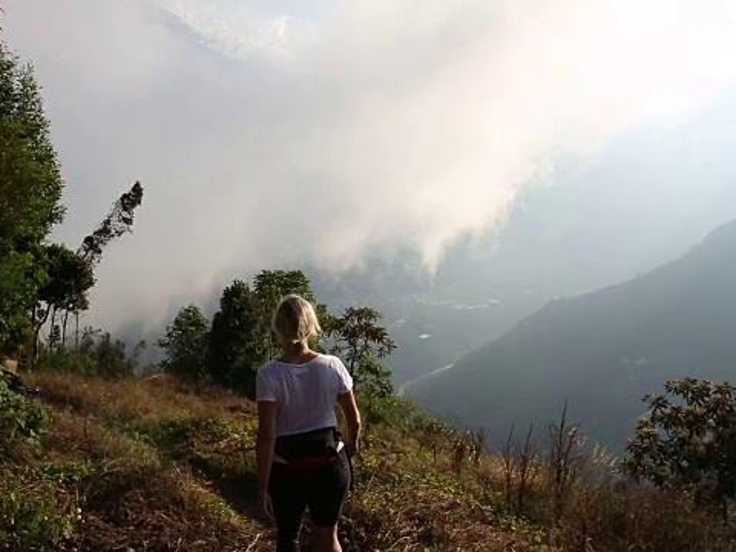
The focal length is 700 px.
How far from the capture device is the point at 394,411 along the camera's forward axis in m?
16.5

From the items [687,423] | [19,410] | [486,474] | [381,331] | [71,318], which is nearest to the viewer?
[19,410]

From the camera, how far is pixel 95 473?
5.56 m

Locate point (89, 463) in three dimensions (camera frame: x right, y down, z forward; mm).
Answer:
(-2439, 1651, 6281)

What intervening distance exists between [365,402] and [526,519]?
873 cm

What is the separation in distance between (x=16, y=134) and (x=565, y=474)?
10.9 m

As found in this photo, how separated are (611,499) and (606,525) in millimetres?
542

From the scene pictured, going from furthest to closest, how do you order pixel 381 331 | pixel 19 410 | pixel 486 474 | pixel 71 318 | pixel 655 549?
pixel 71 318 > pixel 381 331 > pixel 486 474 > pixel 655 549 > pixel 19 410

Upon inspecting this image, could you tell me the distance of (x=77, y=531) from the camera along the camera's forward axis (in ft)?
15.4

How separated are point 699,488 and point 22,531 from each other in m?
8.67

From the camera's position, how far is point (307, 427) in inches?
145

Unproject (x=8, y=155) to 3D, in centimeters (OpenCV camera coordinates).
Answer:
(-588, -197, 1179)

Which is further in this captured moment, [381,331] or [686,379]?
[381,331]

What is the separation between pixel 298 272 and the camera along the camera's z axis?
21164 millimetres

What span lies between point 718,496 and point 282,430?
965 cm

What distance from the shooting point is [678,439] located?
39.3ft

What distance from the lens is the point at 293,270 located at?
2186 cm

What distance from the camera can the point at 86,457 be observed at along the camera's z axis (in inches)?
279

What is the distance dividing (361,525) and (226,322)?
18411 millimetres

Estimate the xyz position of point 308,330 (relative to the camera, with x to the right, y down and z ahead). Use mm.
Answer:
(-319, 297, 3832)

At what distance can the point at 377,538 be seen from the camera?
5132 mm

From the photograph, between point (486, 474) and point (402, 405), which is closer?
point (486, 474)

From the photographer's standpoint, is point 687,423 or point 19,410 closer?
point 19,410
